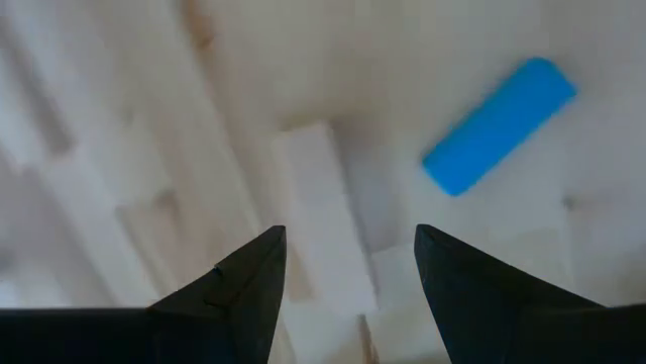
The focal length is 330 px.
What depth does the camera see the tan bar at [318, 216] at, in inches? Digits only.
7.9
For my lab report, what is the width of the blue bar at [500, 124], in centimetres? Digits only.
2.8
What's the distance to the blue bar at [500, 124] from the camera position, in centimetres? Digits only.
16.4
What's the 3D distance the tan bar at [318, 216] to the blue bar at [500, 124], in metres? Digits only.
0.111
